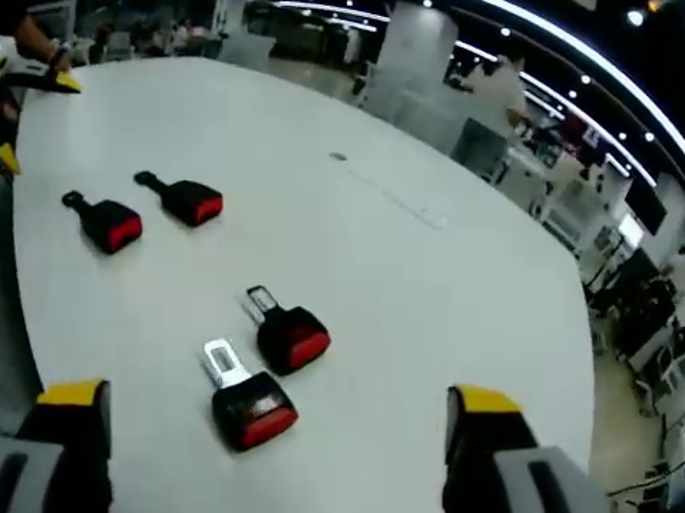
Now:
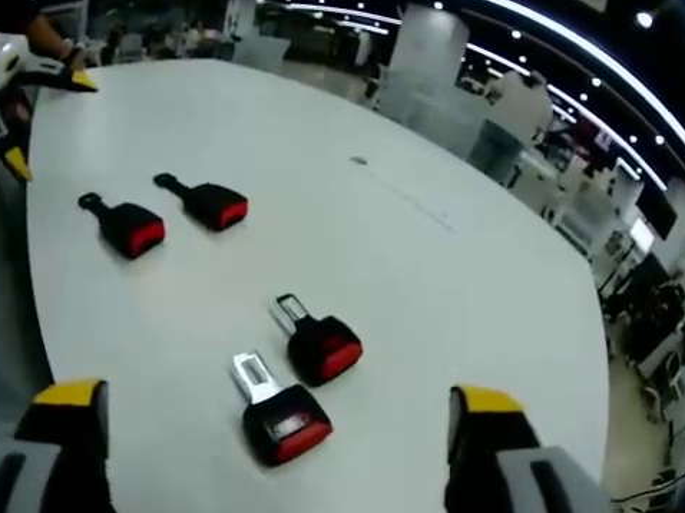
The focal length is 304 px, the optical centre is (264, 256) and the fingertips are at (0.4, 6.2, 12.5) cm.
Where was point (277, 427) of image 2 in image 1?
[244, 413]
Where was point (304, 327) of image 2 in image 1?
[273, 317]
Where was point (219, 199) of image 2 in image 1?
[196, 196]
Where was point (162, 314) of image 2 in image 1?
[139, 307]
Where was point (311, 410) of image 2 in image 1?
[277, 397]
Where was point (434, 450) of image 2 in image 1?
[408, 441]
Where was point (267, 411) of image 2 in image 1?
[234, 397]
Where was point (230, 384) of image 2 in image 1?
[200, 371]
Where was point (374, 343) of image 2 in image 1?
[344, 335]
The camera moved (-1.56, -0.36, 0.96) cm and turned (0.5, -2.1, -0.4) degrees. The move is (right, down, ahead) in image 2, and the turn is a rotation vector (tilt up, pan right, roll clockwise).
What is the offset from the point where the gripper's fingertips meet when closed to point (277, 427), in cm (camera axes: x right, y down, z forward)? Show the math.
In image 1: (244, 413)
Lens distortion: too large to triangulate
Estimated depth ≈ 17.1 cm
Right of the camera ≈ 0.9 cm
Down from the camera ≈ 10.9 cm
From the fingertips = (right, down, depth) − fingertips = (0.9, 10.9, 17.1) − (0.4, 6.2, 12.5) = (0.5, 4.7, 4.6) cm
Between the fingers? no
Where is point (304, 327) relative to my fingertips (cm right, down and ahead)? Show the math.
In image 1: (273, 317)
Lens distortion: small
With the camera's turn undone = (273, 317) rotated by (-0.5, 2.1, 0.4) degrees = (284, 320)
Shift in x = 284 − 304 = -20 px
Pixels from centre = 284 − 264 = 20 px
Depth = (focal length × move right − pixels from centre × move ahead) / shift = (304 × (-1.56) − 20 × 0.96) / (-20) = (-474.24 − 19.2) / (-20) = -493.44 / (-20) = 24.7 cm
Right of the camera ≈ 3.4 cm
Down from the camera ≈ 5.9 cm
From the fingertips = (right, down, depth) − fingertips = (3.4, 5.9, 24.7) − (0.4, 6.2, 12.5) = (3.0, -0.3, 12.2) cm
Between the fingers? no
